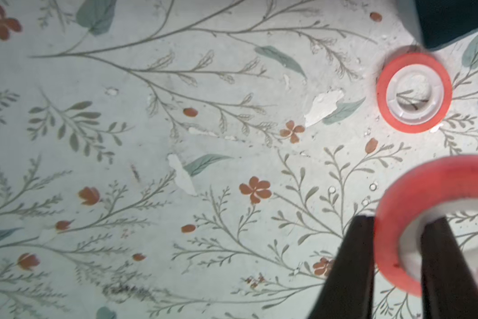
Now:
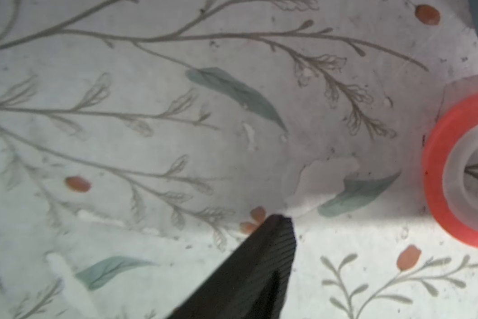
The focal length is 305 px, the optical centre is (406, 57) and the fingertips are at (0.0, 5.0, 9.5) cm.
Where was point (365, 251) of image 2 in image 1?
[348, 143]
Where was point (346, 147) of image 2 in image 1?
[337, 85]
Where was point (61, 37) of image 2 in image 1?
[189, 32]
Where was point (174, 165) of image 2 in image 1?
[245, 99]
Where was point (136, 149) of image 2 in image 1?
[225, 91]
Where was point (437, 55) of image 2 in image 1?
[381, 36]
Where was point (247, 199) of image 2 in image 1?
[284, 116]
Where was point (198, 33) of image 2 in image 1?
[262, 28]
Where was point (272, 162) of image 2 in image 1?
[298, 95]
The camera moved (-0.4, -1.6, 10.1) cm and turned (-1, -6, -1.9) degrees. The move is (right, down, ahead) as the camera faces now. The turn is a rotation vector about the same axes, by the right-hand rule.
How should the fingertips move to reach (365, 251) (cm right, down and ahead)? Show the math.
Same point in image 1: (348, 143)
Lens distortion: small
Without the rotation = (348, 143) rotated by (1, 6, 1.9) degrees = (378, 135)
Parallax in y = 135 - 251 = -116 px
Pixels from centre = 135 - 57 = 78 px
Depth = (focal length * move down - pixels from centre * move ahead) / parallax = (305 * (-1.6) - 78 * 10.1) / (-116) = (-488 - 787.8) / (-116) = -1275.8 / (-116) = 11.0 cm
Right of the camera ≈ -1.4 cm
Down from the camera ≈ 6.6 cm
From the fingertips = (right, down, depth) - fingertips = (-1.4, 6.6, 11.0) - (0.0, 5.0, 9.5) = (-1.4, 1.6, 1.5) cm
Between the fingers? no
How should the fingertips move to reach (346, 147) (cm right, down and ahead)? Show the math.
Same point in image 1: (337, 85)
Lens distortion: small
Without the rotation = (337, 85) rotated by (1, 6, 1.9) degrees = (369, 77)
Parallax in y = 77 - 147 = -70 px
Pixels from centre = 77 - 57 = 20 px
Depth = (focal length * move down - pixels from centre * move ahead) / parallax = (305 * (-1.6) - 20 * 10.1) / (-70) = (-488 - 202) / (-70) = -690 / (-70) = 9.9 cm
Right of the camera ≈ -1.9 cm
Down from the camera ≈ 2.7 cm
From the fingertips = (right, down, depth) - fingertips = (-1.9, 2.7, 9.9) - (0.0, 5.0, 9.5) = (-1.9, -2.3, 0.4) cm
Between the fingers? no
